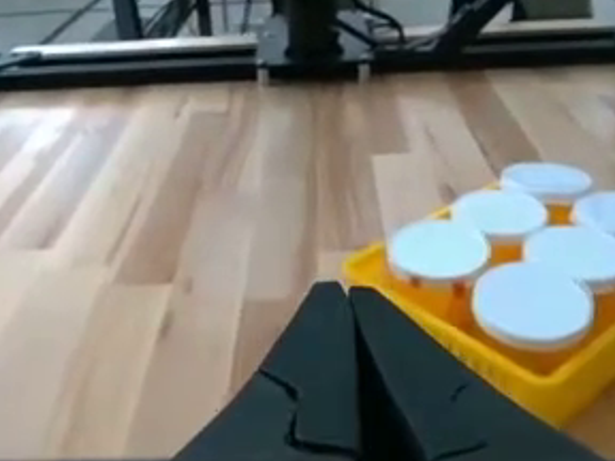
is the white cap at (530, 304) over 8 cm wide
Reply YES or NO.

NO

